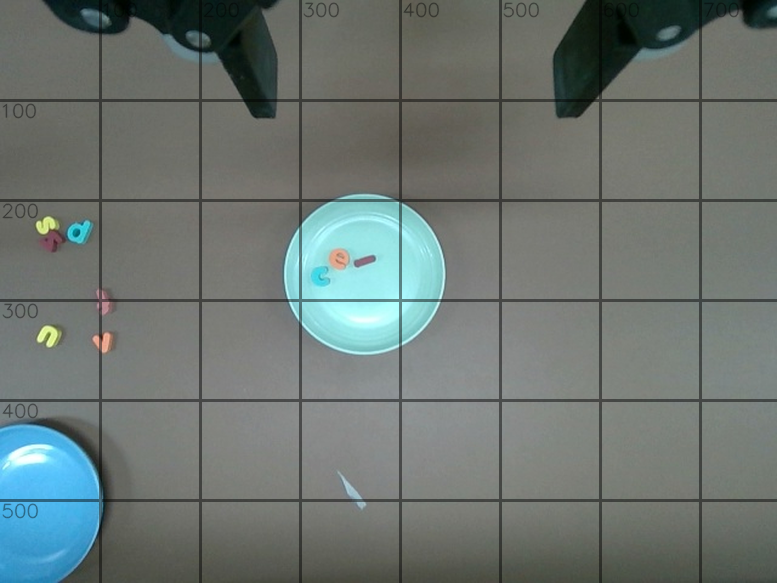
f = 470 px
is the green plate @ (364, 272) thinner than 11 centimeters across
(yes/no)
no
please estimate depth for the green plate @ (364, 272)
59.8 centimeters
